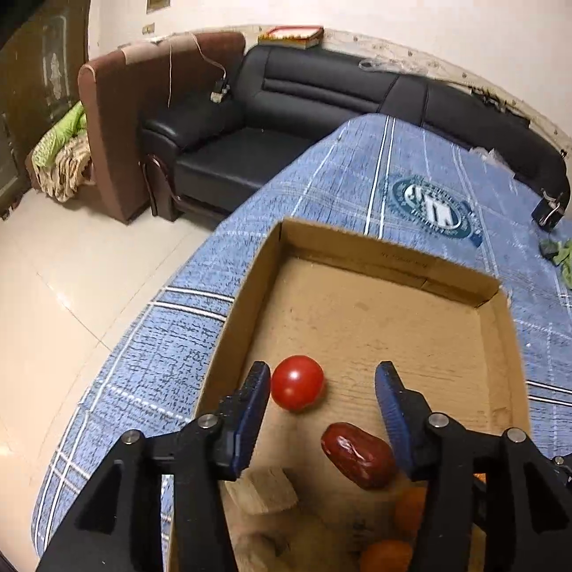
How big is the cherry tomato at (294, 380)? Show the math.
Physical size: about 2.8 cm
Edge pixels: (278, 364), (315, 401)
Apparent size = sqrt((315 - 278)^2 + (401 - 364)^2) = 52 px
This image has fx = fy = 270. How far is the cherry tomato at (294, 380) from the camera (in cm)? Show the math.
Depth = focal length * physical size / apparent size = 270 * 2.8 / 52 = 14.5 cm
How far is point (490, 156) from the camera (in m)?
0.747
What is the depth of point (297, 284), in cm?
20.7
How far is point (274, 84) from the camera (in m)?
1.036
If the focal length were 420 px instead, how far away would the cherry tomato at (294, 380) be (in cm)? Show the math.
Depth = focal length * physical size / apparent size = 420 * 2.8 / 52 = 22.6 cm
